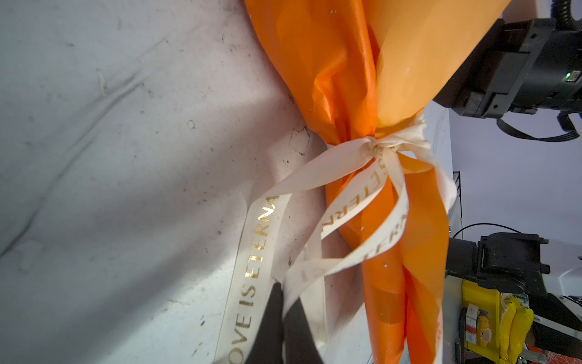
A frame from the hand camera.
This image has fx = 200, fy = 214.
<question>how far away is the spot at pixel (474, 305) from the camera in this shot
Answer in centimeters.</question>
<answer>about 62.3 centimeters</answer>
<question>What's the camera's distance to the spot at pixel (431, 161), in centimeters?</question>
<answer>about 11.5 centimeters</answer>
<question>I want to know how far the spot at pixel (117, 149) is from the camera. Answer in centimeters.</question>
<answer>about 8.8 centimeters</answer>
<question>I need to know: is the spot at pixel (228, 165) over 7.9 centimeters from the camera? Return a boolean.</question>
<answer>true</answer>
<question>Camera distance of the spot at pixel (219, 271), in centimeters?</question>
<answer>about 12.2 centimeters</answer>
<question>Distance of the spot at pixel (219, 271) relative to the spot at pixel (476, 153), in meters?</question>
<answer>about 0.742 meters</answer>
